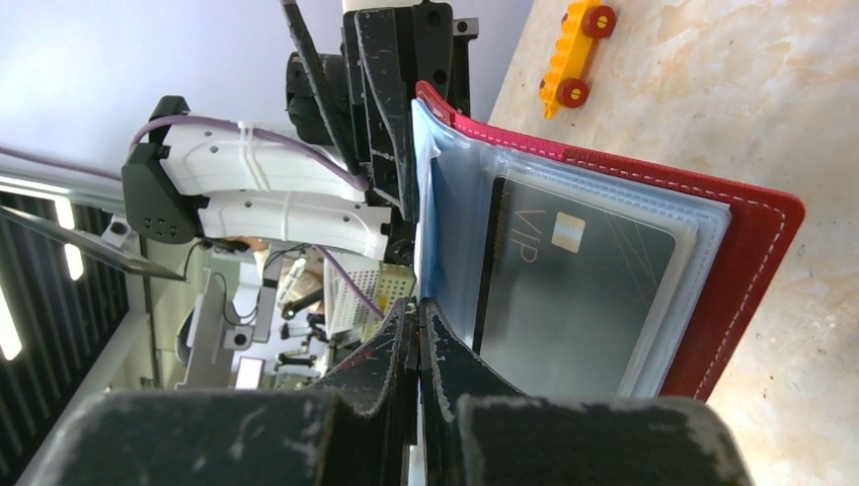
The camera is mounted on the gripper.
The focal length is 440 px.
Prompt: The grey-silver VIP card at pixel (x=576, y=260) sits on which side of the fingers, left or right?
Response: right

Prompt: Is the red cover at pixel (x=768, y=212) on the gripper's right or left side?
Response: right

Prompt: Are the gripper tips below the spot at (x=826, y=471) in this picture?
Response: no

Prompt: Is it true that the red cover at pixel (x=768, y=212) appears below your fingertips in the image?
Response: no

